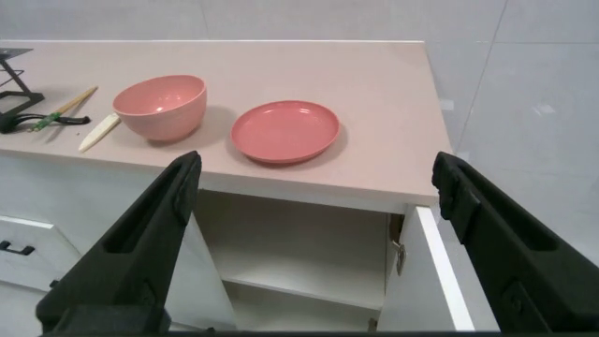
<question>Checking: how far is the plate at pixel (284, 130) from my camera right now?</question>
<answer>Looks like 20.0 in.</answer>
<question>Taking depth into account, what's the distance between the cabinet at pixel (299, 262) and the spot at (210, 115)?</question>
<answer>Looks like 15.6 in.</answer>
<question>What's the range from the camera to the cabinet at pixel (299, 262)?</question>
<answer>It's about 28.7 in away.</answer>
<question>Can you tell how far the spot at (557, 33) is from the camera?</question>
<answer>Looks like 28.7 in.</answer>
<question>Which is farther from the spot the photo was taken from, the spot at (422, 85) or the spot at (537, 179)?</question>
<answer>The spot at (537, 179) lies farther out.</answer>
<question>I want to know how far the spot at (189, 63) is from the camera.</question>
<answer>Roughly 31.0 in from the viewpoint.</answer>
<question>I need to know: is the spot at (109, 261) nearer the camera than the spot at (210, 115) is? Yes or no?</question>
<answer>yes</answer>
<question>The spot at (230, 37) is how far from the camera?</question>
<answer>I'd estimate 36.3 in.</answer>
